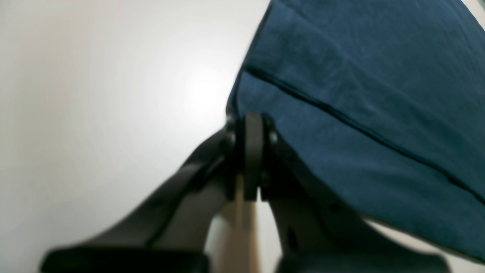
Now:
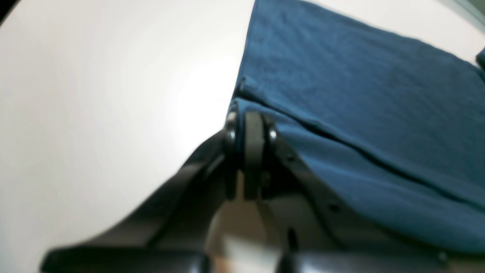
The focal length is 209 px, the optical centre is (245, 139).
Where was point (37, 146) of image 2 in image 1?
out of view
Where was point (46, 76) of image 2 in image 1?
out of view
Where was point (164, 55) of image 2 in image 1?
out of view
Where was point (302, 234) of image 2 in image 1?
on the gripper
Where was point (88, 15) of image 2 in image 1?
out of view
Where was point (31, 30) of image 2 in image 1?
out of view
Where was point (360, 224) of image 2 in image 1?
on the gripper
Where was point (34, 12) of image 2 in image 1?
out of view
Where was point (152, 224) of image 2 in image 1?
on the gripper
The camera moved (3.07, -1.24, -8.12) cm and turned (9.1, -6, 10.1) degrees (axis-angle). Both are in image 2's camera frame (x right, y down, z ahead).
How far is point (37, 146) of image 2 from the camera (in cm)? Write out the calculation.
Same point in image 1: out of view, so can't triangulate
Depth ≈ 18.4 cm
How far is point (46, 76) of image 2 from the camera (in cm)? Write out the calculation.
Same point in image 1: out of view, so can't triangulate
Depth ≈ 20.8 cm
